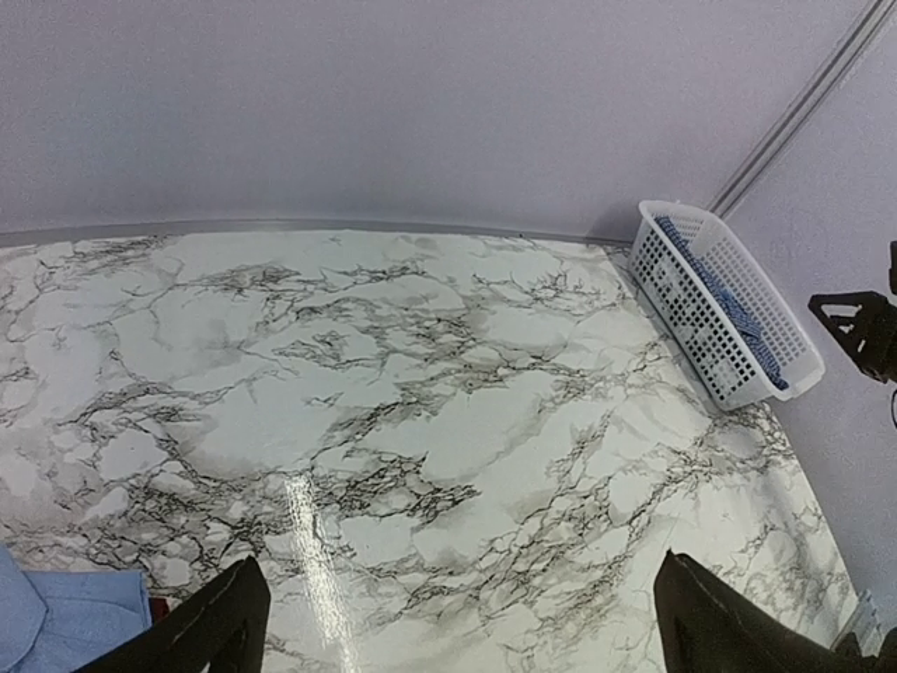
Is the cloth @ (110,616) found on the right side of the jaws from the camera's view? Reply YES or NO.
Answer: NO
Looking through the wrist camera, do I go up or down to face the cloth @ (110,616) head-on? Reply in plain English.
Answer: In the picture, down.
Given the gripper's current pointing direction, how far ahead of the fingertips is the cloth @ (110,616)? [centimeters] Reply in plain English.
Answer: It's 4.8 cm.
